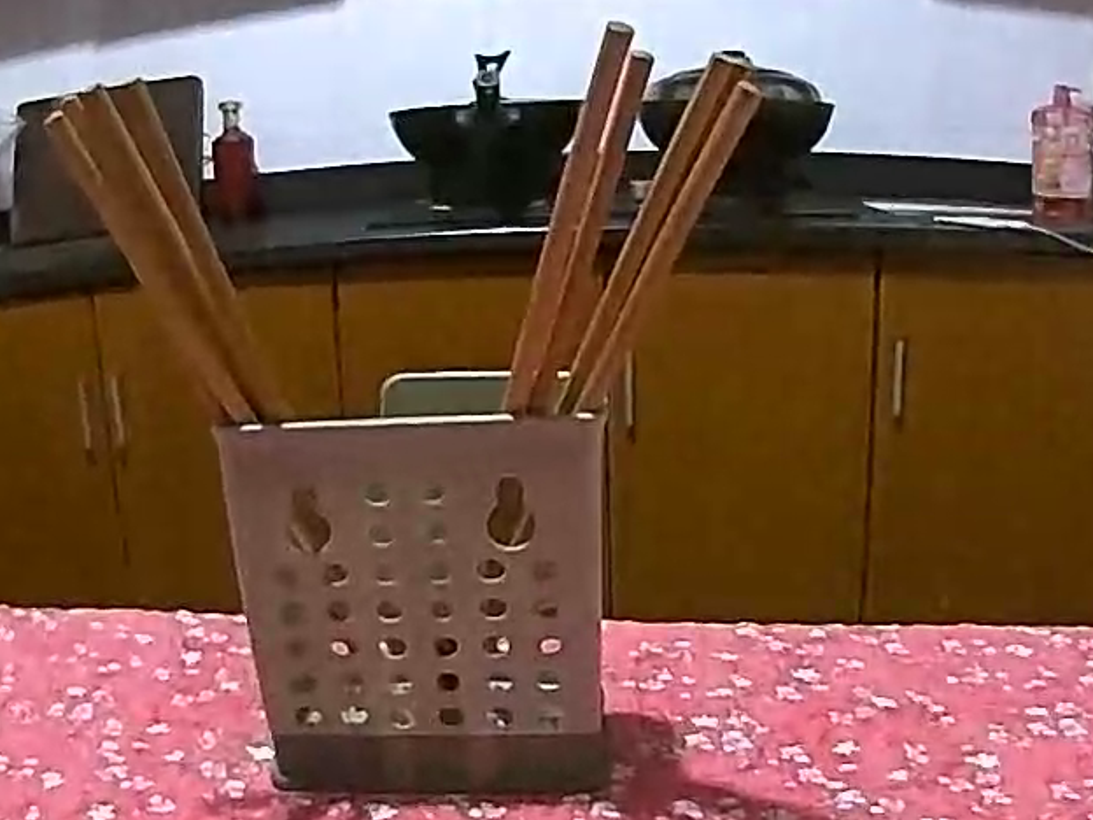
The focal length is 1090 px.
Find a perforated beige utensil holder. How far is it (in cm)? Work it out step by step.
Location: (421, 565)
Edges: (247, 609), (600, 604)
Size in the image = √((600 - 247)² + (609 - 604)²) = 353 px
Physical size ≈ 12.7 cm
Depth = focal length × physical size / size in the image = 1090 × 12.7 / 353 = 39.2 cm
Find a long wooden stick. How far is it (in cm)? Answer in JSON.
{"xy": [70, 121], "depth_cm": 27.0}
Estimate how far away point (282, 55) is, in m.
1.840
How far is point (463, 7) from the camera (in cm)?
182.5
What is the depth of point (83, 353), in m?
1.458
